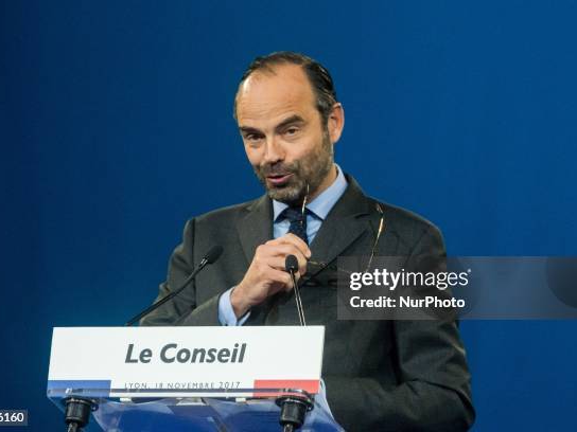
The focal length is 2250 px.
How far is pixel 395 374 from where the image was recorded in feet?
17.3

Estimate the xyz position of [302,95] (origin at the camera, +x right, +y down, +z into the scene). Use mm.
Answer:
(36, -305, 5711)

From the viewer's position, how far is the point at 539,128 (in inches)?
276

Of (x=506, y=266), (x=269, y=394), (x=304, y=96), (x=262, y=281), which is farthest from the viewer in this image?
(x=506, y=266)

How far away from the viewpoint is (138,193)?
7709mm

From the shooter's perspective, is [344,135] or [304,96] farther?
[344,135]

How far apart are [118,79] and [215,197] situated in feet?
1.97

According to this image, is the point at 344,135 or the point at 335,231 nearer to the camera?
the point at 335,231

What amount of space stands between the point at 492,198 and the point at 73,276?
157cm

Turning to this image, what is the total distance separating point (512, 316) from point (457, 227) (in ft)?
1.16

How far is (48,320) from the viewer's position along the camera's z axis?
776cm

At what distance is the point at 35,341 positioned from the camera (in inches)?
307

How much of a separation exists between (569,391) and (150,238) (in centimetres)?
162

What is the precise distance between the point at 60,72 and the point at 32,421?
1.23m

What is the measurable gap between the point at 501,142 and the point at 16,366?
6.36 feet

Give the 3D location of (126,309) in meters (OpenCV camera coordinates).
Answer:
(-0.55, 0.32, 7.66)

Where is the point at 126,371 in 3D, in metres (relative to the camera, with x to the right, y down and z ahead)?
(-0.28, 0.27, 3.95)

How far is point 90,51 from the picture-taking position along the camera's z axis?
310 inches

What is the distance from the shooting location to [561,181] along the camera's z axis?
22.9 feet

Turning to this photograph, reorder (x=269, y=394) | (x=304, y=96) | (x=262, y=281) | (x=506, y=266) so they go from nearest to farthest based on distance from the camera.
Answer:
1. (x=269, y=394)
2. (x=262, y=281)
3. (x=304, y=96)
4. (x=506, y=266)

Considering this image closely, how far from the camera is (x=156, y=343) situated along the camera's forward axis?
13.2 ft

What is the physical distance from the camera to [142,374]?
3933 mm
